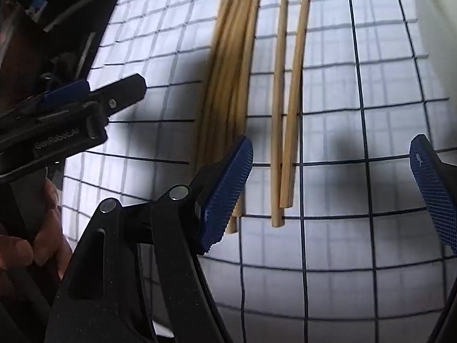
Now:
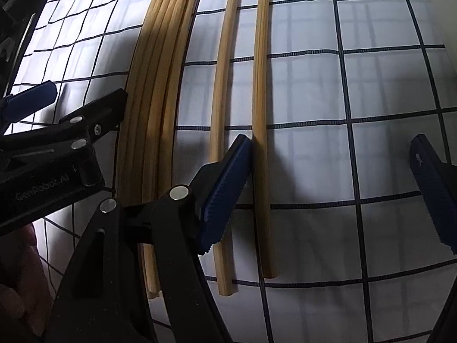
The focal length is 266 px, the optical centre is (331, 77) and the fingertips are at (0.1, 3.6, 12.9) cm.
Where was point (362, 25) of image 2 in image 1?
[372, 44]
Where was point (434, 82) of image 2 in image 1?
[423, 82]
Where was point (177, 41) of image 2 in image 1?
[242, 58]
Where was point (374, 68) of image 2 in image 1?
[380, 73]
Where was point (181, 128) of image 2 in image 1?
[250, 117]
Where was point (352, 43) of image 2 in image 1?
[365, 56]
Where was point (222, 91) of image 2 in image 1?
[278, 91]
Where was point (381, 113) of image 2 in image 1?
[384, 103]
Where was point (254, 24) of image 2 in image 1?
[297, 45]
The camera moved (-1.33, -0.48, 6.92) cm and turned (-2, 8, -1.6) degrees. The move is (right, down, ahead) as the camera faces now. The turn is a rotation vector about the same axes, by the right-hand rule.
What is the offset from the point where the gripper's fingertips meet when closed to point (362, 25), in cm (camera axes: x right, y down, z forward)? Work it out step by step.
In image 1: (372, 44)
Lens distortion: small
Without the rotation = (372, 44) rotated by (2, -8, 1.6) degrees = (336, 36)
Shift in x = 336 - 362 = -26 px
Pixels from centre = 336 - 331 = 5 px
Depth = (focal length * move right - pixels from centre * move ahead) / shift = (266 * (-1.33) - 5 * 6.92) / (-26) = (-353.78 - 34.6) / (-26) = -388.38 / (-26) = 14.9 cm
Right of the camera = (x - centre x) * depth / focal length = (362 - 331) * 14.9 / 266 = 1.7 cm
Down from the camera = (y - centre y) * depth / focal length = (25 - 77) * 14.9 / 266 = -2.9 cm
From the fingertips = (right, down, depth) - fingertips = (1.7, -2.9, 14.9) - (0.1, 3.6, 12.9) = (1.6, -6.5, 2.0) cm
Between the fingers? no
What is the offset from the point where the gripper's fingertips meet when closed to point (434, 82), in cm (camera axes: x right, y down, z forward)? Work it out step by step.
In image 1: (423, 82)
Lens distortion: small
Without the rotation = (423, 82) rotated by (2, -8, 1.6) degrees = (383, 75)
Shift in x = 383 - 434 = -51 px
Pixels from centre = 383 - 331 = 52 px
Depth = (focal length * move right - pixels from centre * move ahead) / shift = (266 * (-1.33) - 52 * 6.92) / (-51) = (-353.78 - 359.84) / (-51) = -713.62 / (-51) = 14.0 cm
Right of the camera: about 5.8 cm
Down from the camera: about 0.3 cm
From the fingertips = (right, down, depth) - fingertips = (5.8, 0.3, 14.0) - (0.1, 3.6, 12.9) = (5.7, -3.3, 1.1) cm
Between the fingers? no
